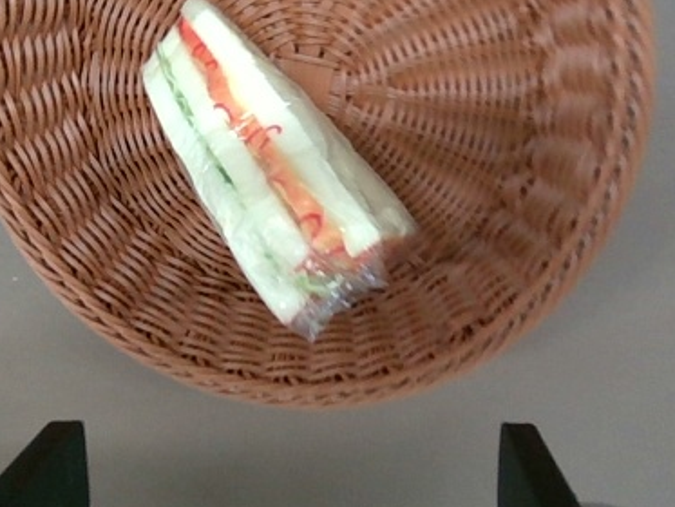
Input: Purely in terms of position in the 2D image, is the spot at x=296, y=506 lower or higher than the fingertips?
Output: The spot at x=296, y=506 is lower in the 2D image.
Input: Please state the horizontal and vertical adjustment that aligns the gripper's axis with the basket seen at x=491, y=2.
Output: It's 7.7 cm right and 11.8 cm up.
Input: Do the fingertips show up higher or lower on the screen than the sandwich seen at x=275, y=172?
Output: In the picture, the fingertips appear lower than the sandwich seen at x=275, y=172.
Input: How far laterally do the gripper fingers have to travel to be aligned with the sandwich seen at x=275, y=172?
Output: For the sandwich seen at x=275, y=172: 1.5 cm left.
